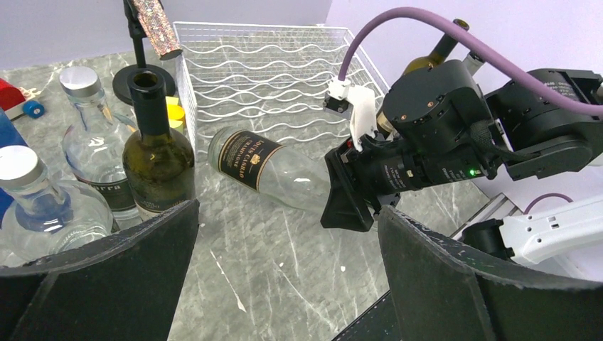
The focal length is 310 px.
is the robot hand on the right or left of the silver cap at (78, 77) in this shot?
a. right b. left
a
which way from the gripper is the bottle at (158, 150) in the image, left or right?
a. left b. right
a
The silver cap at (78, 77) is the target. Which way does the dark label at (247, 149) have to move in the image to reach it, right or left?
a. left b. right
a
